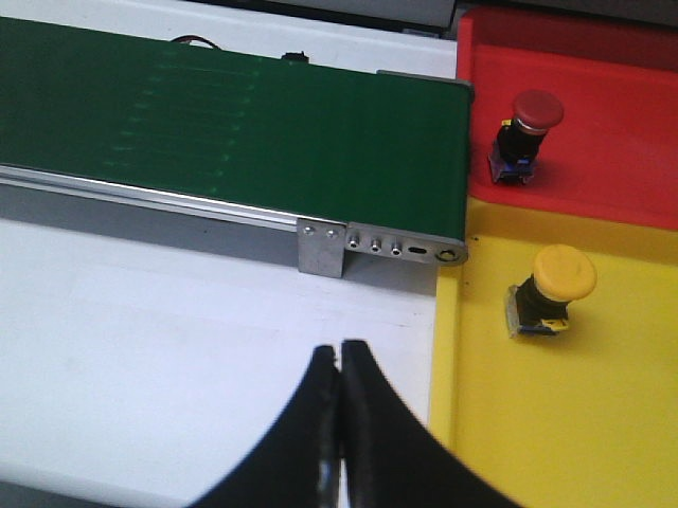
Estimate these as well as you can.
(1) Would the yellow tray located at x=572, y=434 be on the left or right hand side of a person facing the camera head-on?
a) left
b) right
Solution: a
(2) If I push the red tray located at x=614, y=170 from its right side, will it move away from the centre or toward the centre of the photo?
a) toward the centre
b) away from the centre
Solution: a
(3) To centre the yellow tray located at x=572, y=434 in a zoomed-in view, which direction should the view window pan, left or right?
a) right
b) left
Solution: a
